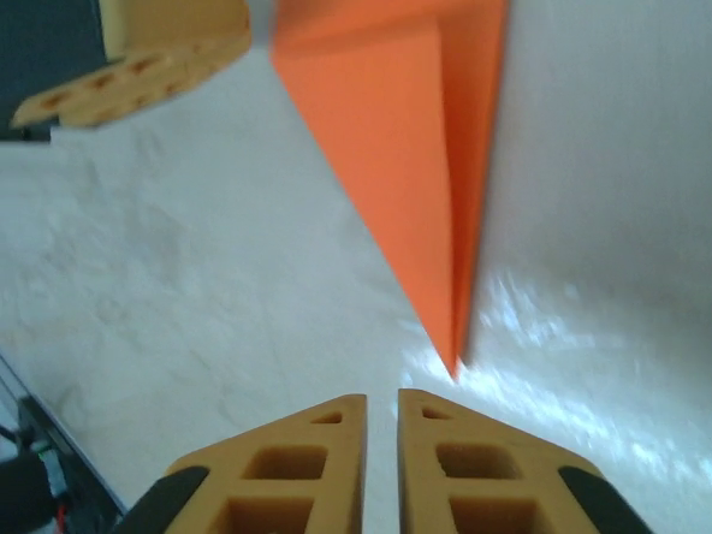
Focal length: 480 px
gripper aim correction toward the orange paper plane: right 0.001 metres, then up 0.062 metres
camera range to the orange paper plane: 0.149 metres
